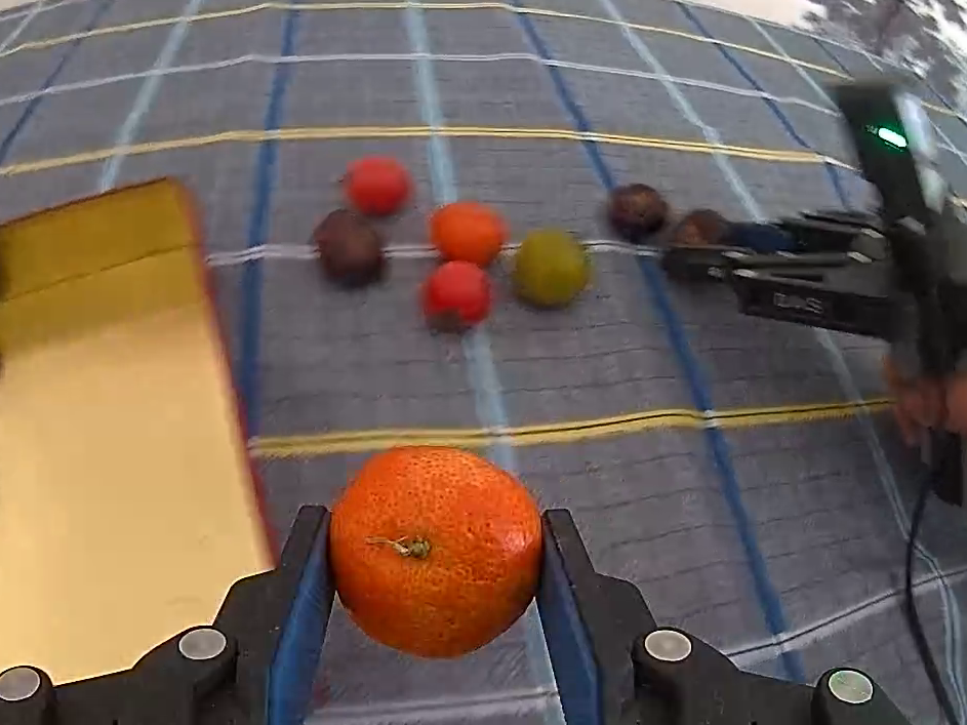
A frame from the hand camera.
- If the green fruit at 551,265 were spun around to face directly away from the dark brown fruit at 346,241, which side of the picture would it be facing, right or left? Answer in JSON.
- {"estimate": "right"}
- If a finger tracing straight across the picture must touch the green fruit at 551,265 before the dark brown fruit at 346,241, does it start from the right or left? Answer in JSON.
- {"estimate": "right"}
